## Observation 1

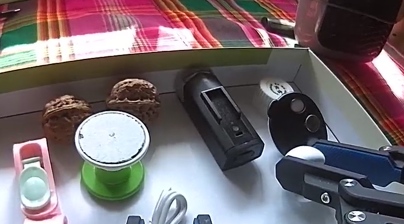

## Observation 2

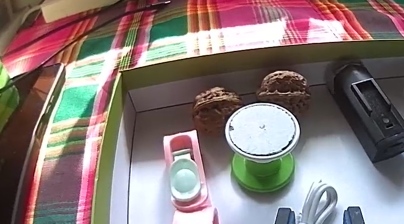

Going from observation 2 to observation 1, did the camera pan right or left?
right
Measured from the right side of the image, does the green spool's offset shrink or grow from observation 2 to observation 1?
grow
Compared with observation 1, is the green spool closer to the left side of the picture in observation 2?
no
